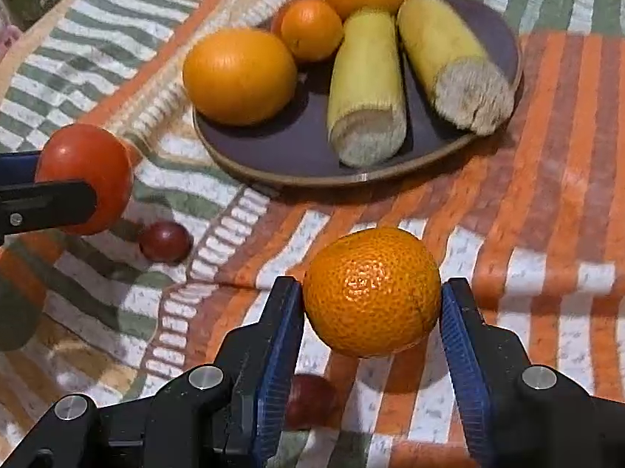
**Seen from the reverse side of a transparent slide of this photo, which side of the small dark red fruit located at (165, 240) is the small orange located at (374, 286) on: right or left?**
left

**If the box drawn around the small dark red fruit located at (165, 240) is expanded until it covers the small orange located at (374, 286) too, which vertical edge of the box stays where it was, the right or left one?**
left

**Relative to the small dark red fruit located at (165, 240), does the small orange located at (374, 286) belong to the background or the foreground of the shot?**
the foreground

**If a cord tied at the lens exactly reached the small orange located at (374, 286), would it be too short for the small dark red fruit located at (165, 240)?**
yes

